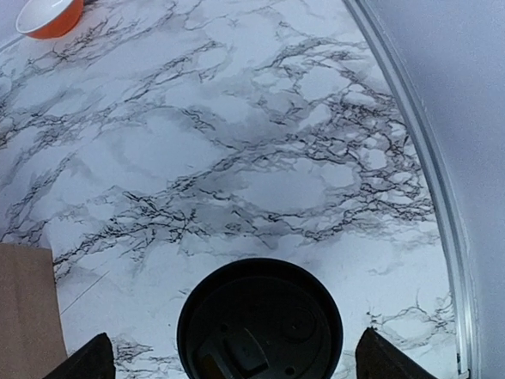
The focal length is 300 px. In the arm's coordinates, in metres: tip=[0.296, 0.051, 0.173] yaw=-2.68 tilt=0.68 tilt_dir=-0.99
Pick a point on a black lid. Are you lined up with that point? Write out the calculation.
Black lid: at (259, 333)
Spot straight below the gripper: (244, 328)
Error right in the picture: about 0.009 m
Error up in the picture: about -0.003 m
Picture right, in the arm's axes = (cos(yaw), sin(yaw)) = (cos(-2.68), sin(-2.68)) = (-0.895, -0.445)
Picture up, in the arm's axes = (-sin(yaw), cos(yaw)) = (0.445, -0.895)
Move = error right * picture right + error up * picture up = 0.009 * (-0.895, -0.445) + (-0.003) * (0.445, -0.895) = (-0.009, -0.001) m
Goal = tip + move = (0.296, 0.051) + (-0.009, -0.001) = (0.287, 0.050) m
Length of the move = sqrt((-0.009)^2 + (-0.001)^2) = 0.009 m
Lined up (within 0.02 m)? 0.009 < 0.02, so yes
